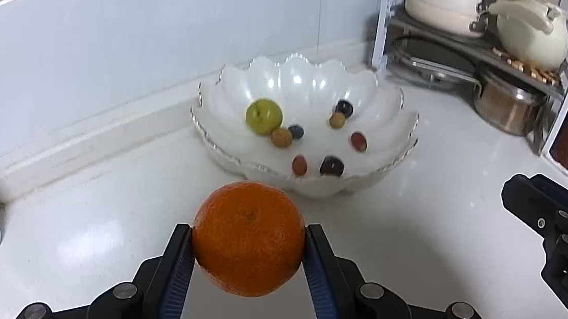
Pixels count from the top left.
Query: A caption banner slides in from one edge of the photo. From which edge, bottom or top, must it come to cover the green apple before the orange at 250,230?
Result: Top.
Query: Reading the image from its top edge downward, does the orange at 250,230 come before the green apple?
Result: No.
